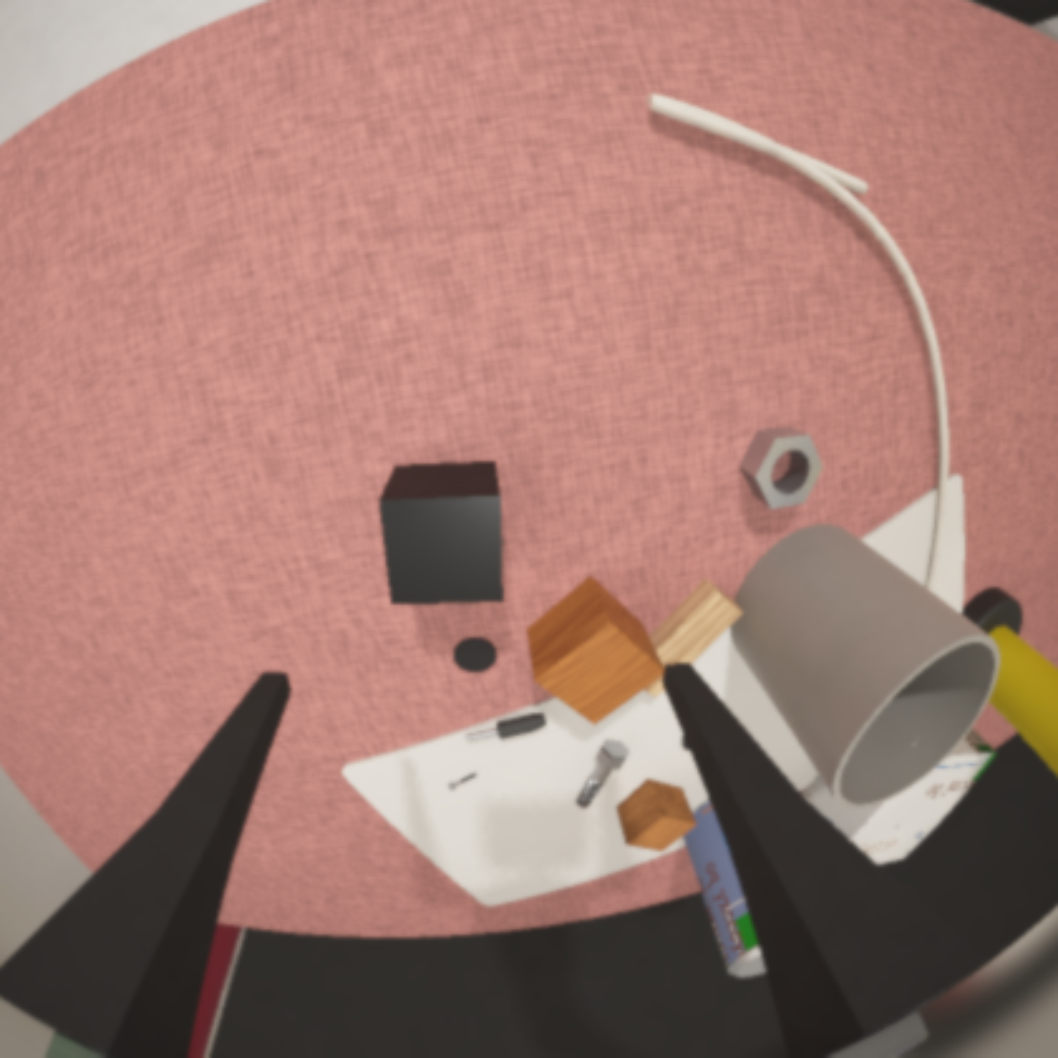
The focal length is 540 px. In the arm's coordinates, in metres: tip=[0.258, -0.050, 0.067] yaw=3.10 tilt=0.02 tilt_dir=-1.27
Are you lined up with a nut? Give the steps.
Nut: at (792, 477)
Going straight down, the gripper lands at: (475, 564)
Offset right in the image ≈ 0.146 m
Offset up in the image ≈ 0.016 m
Image right, in the arm's axes = (cos(yaw), sin(yaw)) = (cos(3.10), sin(3.10)) = (-0.999, 0.042)
Image up, in the arm's axes = (-sin(yaw), cos(yaw)) = (-0.042, -0.999)
Move = offset right × image right + offset up × image up = 0.146 × (-0.999, 0.042) + 0.016 × (-0.042, -0.999) = (-0.147, -0.010) m
Goal = tip + move = (0.258, -0.050) + (-0.147, -0.010) = (0.111, -0.060) m
Length of the move = √((-0.147)² + (-0.010)²) = 0.147 m
Lined up (within 0.02 m)? 0.147 ≥ 0.02, so no
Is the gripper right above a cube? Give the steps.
Cube: at (442, 532)
Going straight down, the gripper lands at: (475, 564)
Offset right in the image ≈ -0.012 m
Offset up in the image ≈ 0.013 m
Image right, in the arm's axes = (cos(yaw), sin(yaw)) = (cos(3.10), sin(3.10)) = (-0.999, 0.042)
Image up, in the arm's axes = (-sin(yaw), cos(yaw)) = (-0.042, -0.999)
Move = offset right × image right + offset up × image up = -0.012 × (-0.999, 0.042) + 0.013 × (-0.042, -0.999) = (0.011, -0.013) m
Goal = tip + move = (0.258, -0.050) + (0.011, -0.013) = (0.269, -0.063) m
Length of the move = √(0.011² + (-0.013)²) = 0.017 m
Lined up (within 0.02 m)? 0.017 < 0.02, so yes
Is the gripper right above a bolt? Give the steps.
Bolt: at (608, 762)
Going straight down, the gripper lands at: (475, 564)
Offset right in the image ≈ 0.069 m
Offset up in the image ≈ -0.139 m
Image right, in the arm's axes = (cos(yaw), sin(yaw)) = (cos(3.10), sin(3.10)) = (-0.999, 0.042)
Image up, in the arm's axes = (-sin(yaw), cos(yaw)) = (-0.042, -0.999)
Move = offset right × image right + offset up × image up = 0.069 × (-0.999, 0.042) + (-0.139) × (-0.042, -0.999) = (-0.063, 0.142) m
Goal = tip + move = (0.258, -0.050) + (-0.063, 0.142) = (0.195, 0.092) m
Length of the move = √((-0.063)² + 0.142²) = 0.155 m
Lined up (within 0.02 m)? 0.155 ≥ 0.02, so no
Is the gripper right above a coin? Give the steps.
Coin: at (474, 653)
Going straight down, the gripper lands at: (475, 564)
Offset right in the image ≈ -0.002 m
Offset up in the image ≈ -0.071 m
Image right, in the arm's axes = (cos(yaw), sin(yaw)) = (cos(3.10), sin(3.10)) = (-0.999, 0.042)
Image up, in the arm's axes = (-sin(yaw), cos(yaw)) = (-0.042, -0.999)
Move = offset right × image right + offset up × image up = -0.002 × (-0.999, 0.042) + (-0.071) × (-0.042, -0.999) = (0.005, 0.071) m
Goal = tip + move = (0.258, -0.050) + (0.005, 0.071) = (0.263, 0.021) m
Length of the move = √(0.005² + 0.071²) = 0.071 m
Lined up (within 0.02 m)? 0.071 ≥ 0.02, so no
